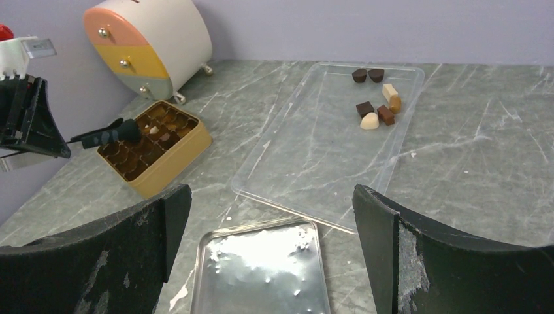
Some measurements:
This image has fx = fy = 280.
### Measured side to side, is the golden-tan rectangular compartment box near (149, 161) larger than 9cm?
Yep.

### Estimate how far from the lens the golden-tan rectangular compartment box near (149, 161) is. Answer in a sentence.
Looking through the camera, the golden-tan rectangular compartment box near (149, 161) is about 21.5in away.

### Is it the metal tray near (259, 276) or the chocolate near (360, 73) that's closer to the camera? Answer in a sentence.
The nearer to the camera, of the metal tray near (259, 276) and the chocolate near (360, 73), is the metal tray.

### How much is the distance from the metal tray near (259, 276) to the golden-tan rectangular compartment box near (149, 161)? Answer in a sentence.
The metal tray near (259, 276) and the golden-tan rectangular compartment box near (149, 161) sit about 12.3in from each other.

